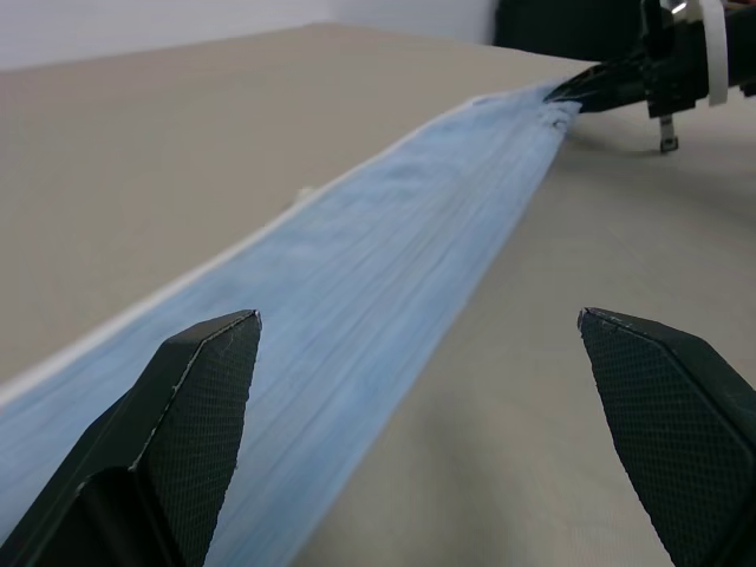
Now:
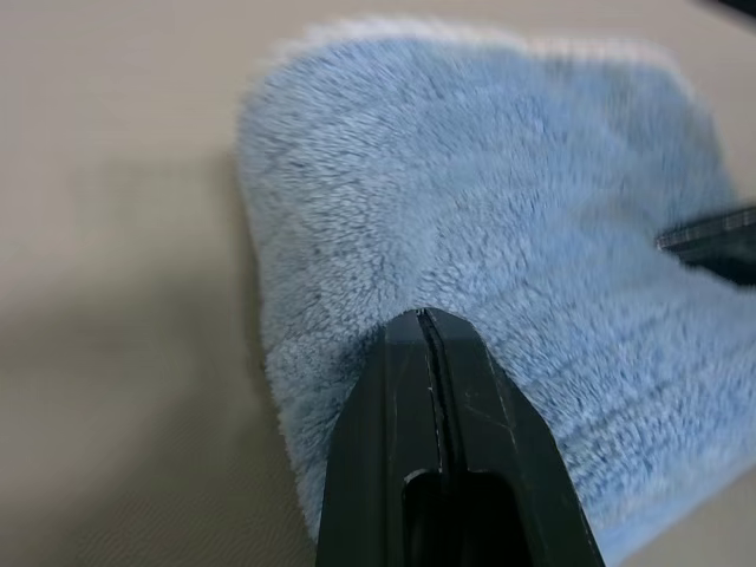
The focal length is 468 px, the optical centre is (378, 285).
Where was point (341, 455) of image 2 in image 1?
on the gripper
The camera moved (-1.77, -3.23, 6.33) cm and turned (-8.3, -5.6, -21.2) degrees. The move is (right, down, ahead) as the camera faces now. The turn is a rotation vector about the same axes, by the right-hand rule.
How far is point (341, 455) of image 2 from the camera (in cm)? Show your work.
Same point in image 1: it moves with the camera, so can't triangulate
Depth ≈ 6.2 cm
